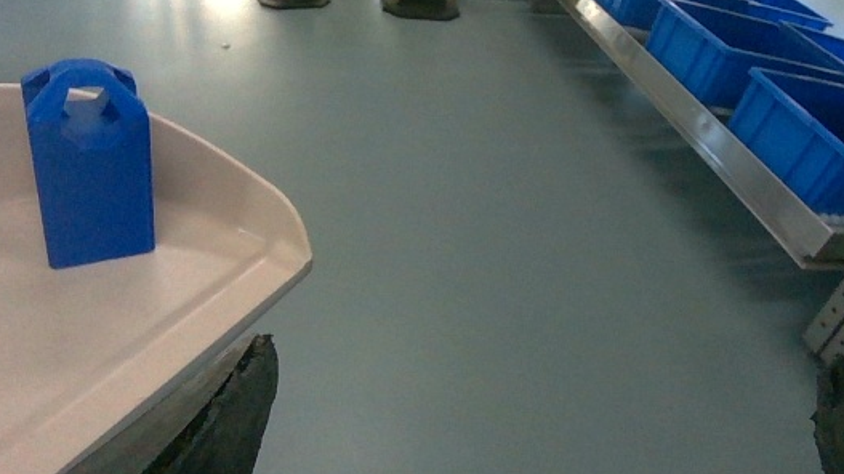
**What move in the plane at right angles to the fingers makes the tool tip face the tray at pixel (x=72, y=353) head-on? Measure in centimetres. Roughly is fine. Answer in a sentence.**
The in-plane displacement between the gripper axis and the tray at pixel (x=72, y=353) amounts to 18 cm to the left and 12 cm down.

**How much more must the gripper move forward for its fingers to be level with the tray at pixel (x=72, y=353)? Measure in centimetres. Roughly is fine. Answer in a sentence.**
The remaining forward travel before the fingers are even with the tray at pixel (x=72, y=353) is 11 cm.

